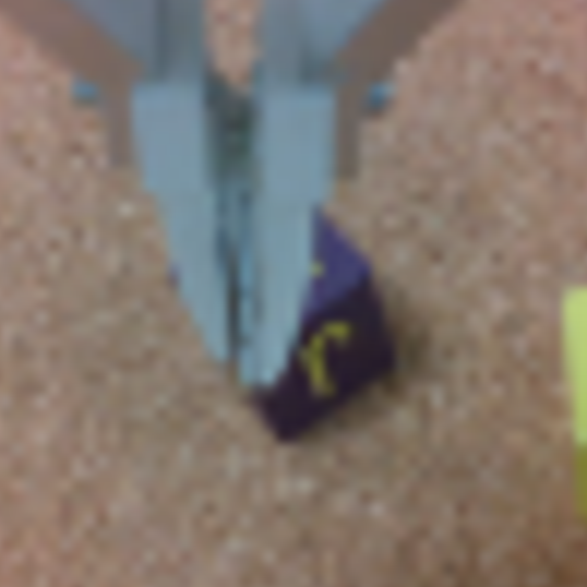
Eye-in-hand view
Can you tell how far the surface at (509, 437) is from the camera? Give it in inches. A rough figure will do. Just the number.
11
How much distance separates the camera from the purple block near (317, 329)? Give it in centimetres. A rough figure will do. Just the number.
26
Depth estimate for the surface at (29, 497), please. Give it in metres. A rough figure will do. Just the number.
0.29
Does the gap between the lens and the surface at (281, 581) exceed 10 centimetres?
yes
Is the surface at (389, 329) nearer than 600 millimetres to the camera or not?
yes
